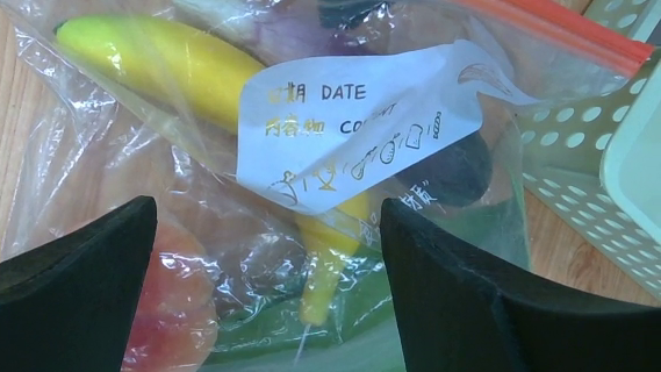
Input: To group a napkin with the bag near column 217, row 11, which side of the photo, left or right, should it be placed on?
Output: left
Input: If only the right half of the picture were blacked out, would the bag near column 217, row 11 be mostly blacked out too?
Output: no
